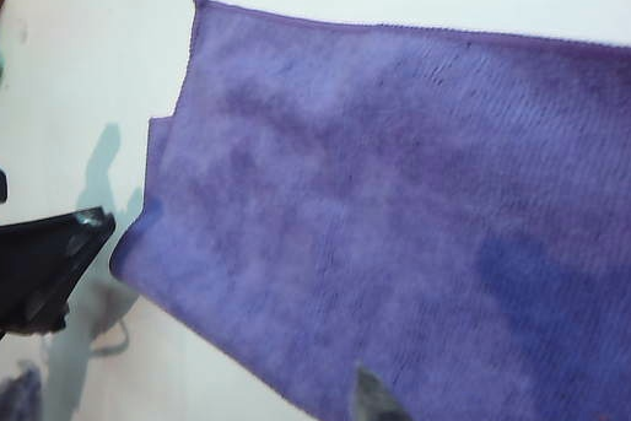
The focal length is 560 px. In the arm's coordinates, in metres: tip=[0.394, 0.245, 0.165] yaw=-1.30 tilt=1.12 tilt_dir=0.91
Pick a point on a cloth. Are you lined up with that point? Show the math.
Cloth: at (405, 201)
Where the gripper would land if lowered vertically: (540, 347)
Offset right in the picture ≈ -0.045 m
Offset up in the picture ≈ 0.049 m
Picture right, in the arm's axes = (cos(yaw), sin(yaw)) = (cos(-1.30), sin(-1.30)) = (0.267, -0.964)
Picture up, in the arm's axes = (-sin(yaw), cos(yaw)) = (0.964, 0.267)
Move = offset right × picture right + offset up × picture up = -0.045 × (0.267, -0.964) + 0.049 × (0.964, 0.267) = (0.035, 0.056) m
Target = tip + move = (0.394, 0.245) + (0.035, 0.056) = (0.429, 0.301) m
Length of the move = √(0.035² + 0.056²) = 0.066 m
Lined up (within 0.02 m)? 0.066 ≥ 0.02, so no
